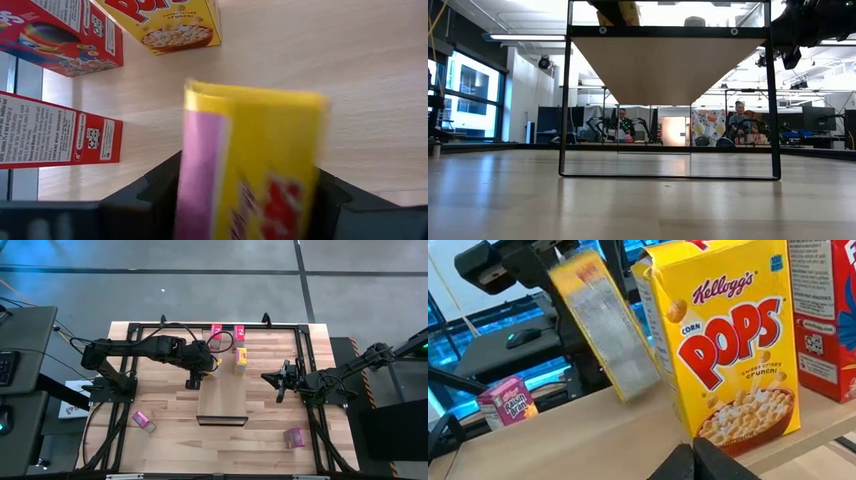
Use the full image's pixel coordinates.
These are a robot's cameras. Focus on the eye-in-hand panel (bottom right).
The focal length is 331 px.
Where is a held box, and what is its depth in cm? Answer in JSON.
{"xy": [602, 328], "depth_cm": 26.3}
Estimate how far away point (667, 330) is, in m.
0.164
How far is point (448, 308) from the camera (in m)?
2.987
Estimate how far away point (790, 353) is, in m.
0.191
